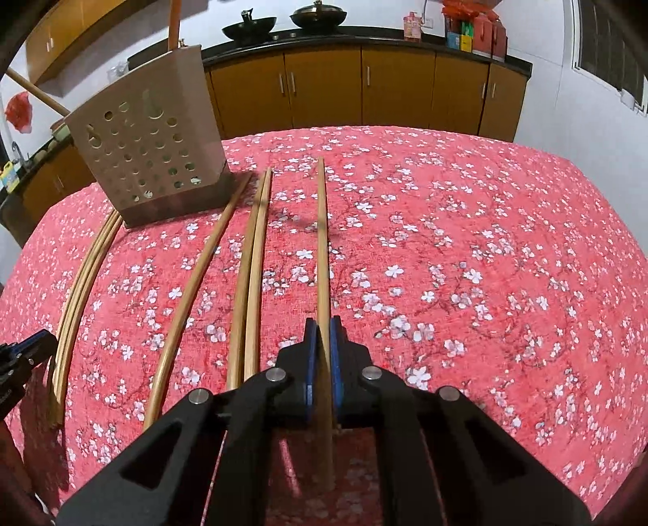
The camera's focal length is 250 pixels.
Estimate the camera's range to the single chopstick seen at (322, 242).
Around 0.166 meters.
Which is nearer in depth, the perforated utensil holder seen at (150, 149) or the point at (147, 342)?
The point at (147, 342).
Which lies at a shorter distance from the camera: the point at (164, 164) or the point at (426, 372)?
The point at (426, 372).
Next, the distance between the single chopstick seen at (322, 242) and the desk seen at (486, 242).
Around 0.126 meters.
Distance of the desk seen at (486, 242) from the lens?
Around 0.162 meters.
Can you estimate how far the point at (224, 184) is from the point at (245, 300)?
Around 0.117 meters.
